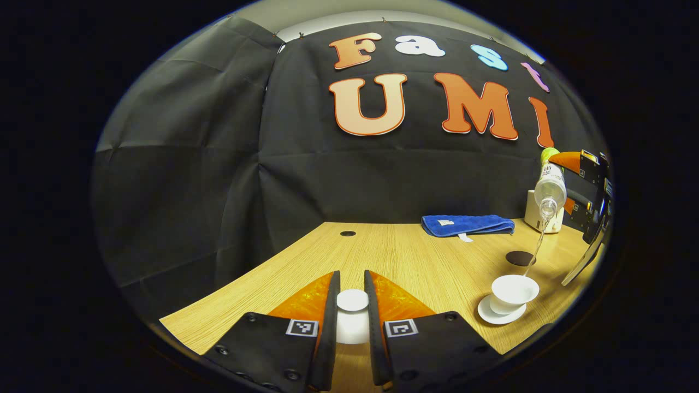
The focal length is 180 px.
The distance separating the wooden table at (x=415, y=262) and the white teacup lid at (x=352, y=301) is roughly 13.1 in.
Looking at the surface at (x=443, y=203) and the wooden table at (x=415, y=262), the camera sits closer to the wooden table at (x=415, y=262).
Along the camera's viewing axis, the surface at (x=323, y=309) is 3.3 in out.
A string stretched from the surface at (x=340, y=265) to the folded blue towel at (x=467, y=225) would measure 18.4 in.
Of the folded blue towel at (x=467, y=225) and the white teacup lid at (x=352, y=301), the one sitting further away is the folded blue towel.
